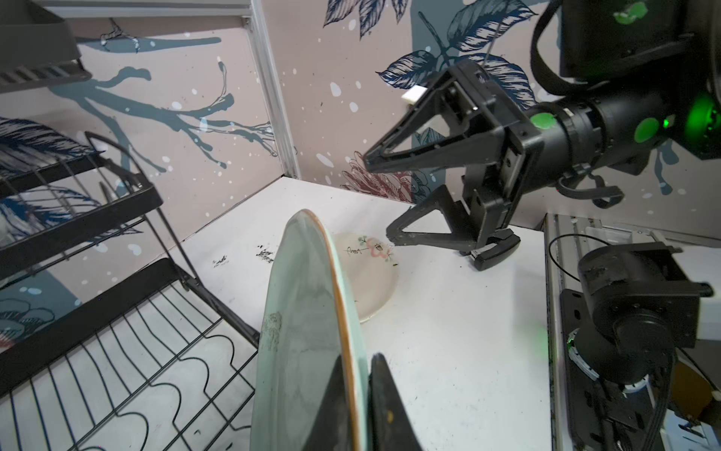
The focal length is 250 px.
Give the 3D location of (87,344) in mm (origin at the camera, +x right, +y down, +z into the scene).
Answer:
(-397, 171, 370)

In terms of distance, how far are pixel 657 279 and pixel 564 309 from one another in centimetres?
15.8

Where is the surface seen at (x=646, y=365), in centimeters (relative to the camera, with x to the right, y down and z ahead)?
(29.0, 13.7, 25.5)

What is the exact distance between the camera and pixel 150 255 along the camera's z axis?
566mm

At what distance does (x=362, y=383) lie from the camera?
0.072m

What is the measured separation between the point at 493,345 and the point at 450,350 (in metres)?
0.058

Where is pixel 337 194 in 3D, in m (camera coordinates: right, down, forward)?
(-0.057, -0.064, 0.691)

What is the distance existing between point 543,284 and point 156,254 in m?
0.777

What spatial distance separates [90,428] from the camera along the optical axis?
28.7cm

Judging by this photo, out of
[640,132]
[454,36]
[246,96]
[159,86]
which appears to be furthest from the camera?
[246,96]

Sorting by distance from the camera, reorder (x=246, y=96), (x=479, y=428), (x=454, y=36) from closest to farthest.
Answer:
(x=479, y=428) → (x=454, y=36) → (x=246, y=96)

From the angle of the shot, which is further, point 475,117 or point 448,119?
point 448,119

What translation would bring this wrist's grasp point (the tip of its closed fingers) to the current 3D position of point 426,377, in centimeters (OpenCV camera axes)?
(8.4, 13.2, 22.0)

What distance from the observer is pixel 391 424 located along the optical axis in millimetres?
62

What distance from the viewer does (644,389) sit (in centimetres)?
27.3

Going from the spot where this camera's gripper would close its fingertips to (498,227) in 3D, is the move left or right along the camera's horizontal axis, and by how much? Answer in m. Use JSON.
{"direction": "right", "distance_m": 0.118}

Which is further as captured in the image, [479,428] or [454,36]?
[454,36]

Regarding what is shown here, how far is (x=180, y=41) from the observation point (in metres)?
0.540

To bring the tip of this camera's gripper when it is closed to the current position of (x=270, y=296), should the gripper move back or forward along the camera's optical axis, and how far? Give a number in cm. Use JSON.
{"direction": "forward", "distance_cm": 9.7}

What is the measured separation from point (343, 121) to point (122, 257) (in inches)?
22.39

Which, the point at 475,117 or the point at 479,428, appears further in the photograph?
the point at 479,428

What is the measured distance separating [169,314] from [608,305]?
0.558 metres

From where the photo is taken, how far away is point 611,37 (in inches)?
5.88

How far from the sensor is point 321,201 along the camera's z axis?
0.669 metres

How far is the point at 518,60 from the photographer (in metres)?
0.430

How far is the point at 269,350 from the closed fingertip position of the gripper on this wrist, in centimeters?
11.1

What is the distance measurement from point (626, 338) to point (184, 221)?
785 mm
